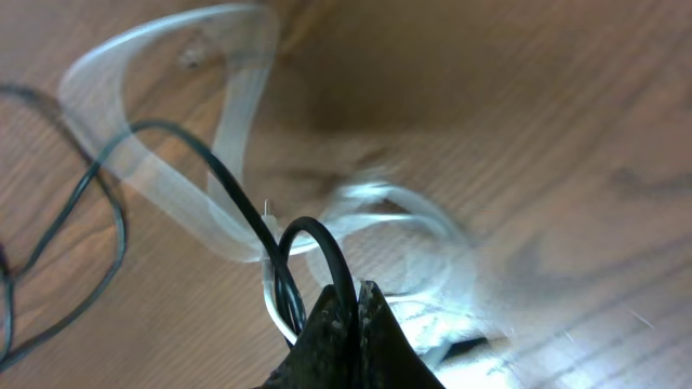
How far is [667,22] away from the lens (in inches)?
7.13

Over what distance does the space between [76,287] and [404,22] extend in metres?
0.286

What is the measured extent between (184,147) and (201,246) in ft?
0.218

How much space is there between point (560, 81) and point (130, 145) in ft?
0.878

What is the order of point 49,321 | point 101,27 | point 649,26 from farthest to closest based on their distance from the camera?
point 49,321
point 101,27
point 649,26

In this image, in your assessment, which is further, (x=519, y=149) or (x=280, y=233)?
(x=280, y=233)

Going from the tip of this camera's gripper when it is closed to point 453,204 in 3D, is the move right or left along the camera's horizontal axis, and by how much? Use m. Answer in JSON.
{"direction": "right", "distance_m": 0.065}

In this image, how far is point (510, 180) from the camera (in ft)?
0.653

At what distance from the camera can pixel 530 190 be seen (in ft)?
0.649

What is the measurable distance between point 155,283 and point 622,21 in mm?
322

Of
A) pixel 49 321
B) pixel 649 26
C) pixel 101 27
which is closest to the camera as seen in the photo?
pixel 649 26

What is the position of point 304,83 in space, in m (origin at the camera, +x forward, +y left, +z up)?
(0.213, 0.023, 0.066)

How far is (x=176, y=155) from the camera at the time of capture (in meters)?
0.230

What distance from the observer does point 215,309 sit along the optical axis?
0.768 feet

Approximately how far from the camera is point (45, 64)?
239 millimetres

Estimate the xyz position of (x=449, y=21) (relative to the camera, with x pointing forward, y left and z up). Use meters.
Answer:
(0.197, -0.060, 0.097)

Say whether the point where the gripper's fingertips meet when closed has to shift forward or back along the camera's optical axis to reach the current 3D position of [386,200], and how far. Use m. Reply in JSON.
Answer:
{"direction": "forward", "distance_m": 0.116}

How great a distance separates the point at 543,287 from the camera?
0.659 feet

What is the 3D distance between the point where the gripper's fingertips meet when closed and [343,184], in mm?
126

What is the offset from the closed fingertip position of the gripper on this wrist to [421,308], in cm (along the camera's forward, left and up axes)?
(11.8, -4.8, -3.5)

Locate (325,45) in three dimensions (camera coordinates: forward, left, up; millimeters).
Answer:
(209, 10, 88)

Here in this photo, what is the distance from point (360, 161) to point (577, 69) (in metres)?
0.129

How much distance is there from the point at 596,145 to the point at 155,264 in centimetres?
28.2

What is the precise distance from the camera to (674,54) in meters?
0.182

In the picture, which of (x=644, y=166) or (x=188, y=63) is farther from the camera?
(x=188, y=63)

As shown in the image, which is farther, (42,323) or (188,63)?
(42,323)

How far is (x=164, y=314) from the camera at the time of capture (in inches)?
9.47
